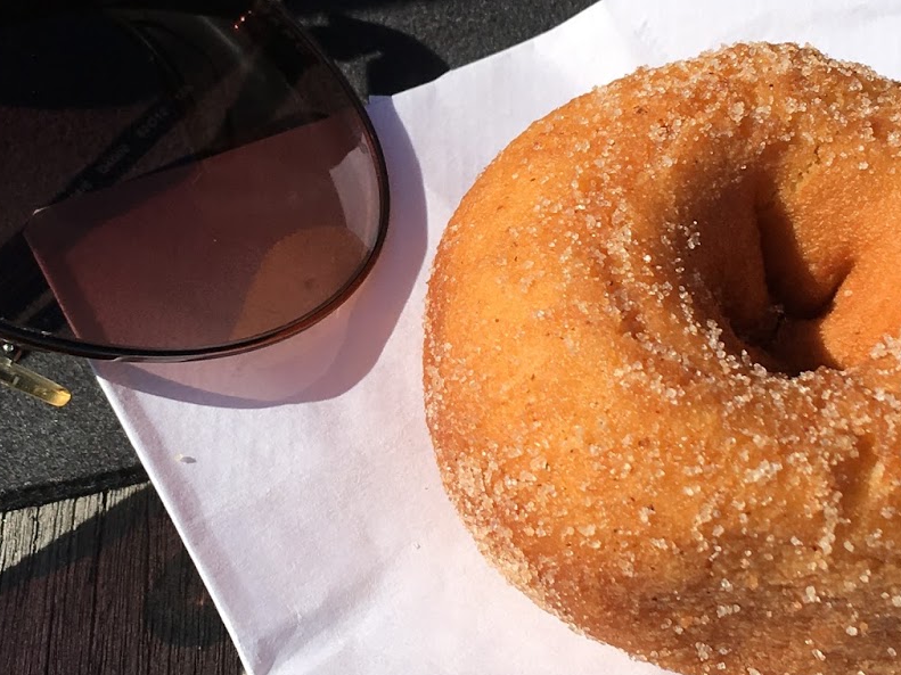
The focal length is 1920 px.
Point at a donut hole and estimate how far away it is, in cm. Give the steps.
Location: (772, 273)
Edges: (740, 178), (803, 372)
Span in the image = sqrt((803 - 740)**2 + (372 - 178)**2) = 204 px
Physical span ~ 2.1 cm
Depth = focal length * physical span / span in the image = 1920 * 2.1 / 204 = 19.8 cm
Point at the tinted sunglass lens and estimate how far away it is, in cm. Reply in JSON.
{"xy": [121, 163], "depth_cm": 22.3}
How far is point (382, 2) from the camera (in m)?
0.234
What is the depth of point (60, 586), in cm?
21.2
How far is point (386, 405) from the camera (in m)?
0.206
